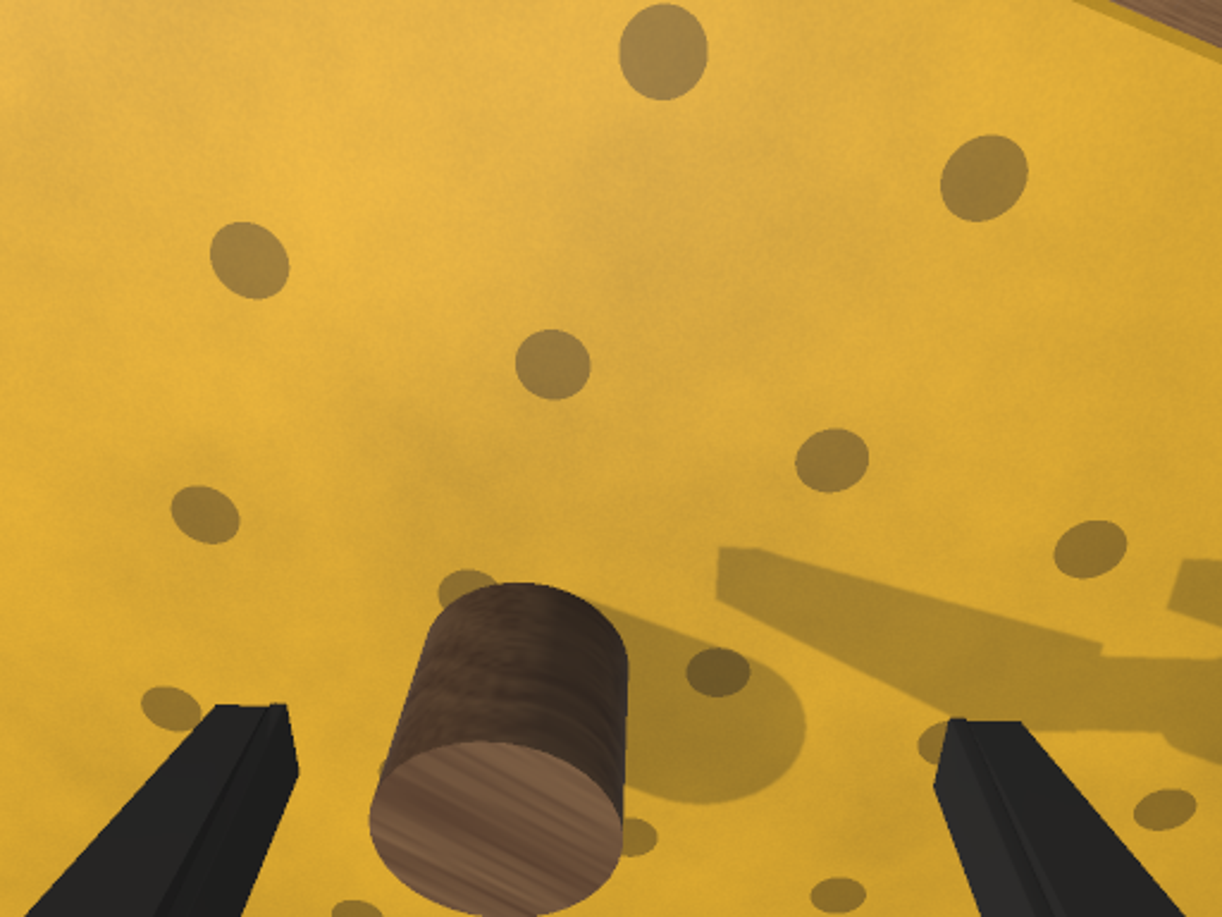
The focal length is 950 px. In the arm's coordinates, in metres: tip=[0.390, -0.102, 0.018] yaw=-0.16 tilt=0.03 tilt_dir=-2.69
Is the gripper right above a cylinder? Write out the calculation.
Cylinder: at (509, 755)
Going straight down, the gripper lands at: (629, 459)
Error right in the picture: about -0.017 m
Error up in the picture: about -0.032 m
Picture right, in the arm's axes = (cos(yaw), sin(yaw)) = (cos(-0.16), sin(-0.16)) = (0.987, -0.159)
Picture up, in the arm's axes = (-sin(yaw), cos(yaw)) = (0.159, 0.987)
Move = error right * picture right + error up * picture up = -0.017 * (0.987, -0.159) + (-0.032) * (0.159, 0.987) = (-0.022, -0.029) m
Goal = tip + move = (0.390, -0.102) + (-0.022, -0.029) = (0.368, -0.131) m
Distance to move = sqrt((-0.022)^2 + (-0.029)^2) = 0.036 m
Lined up (within 0.02 m)? 0.036 >= 0.02, so no
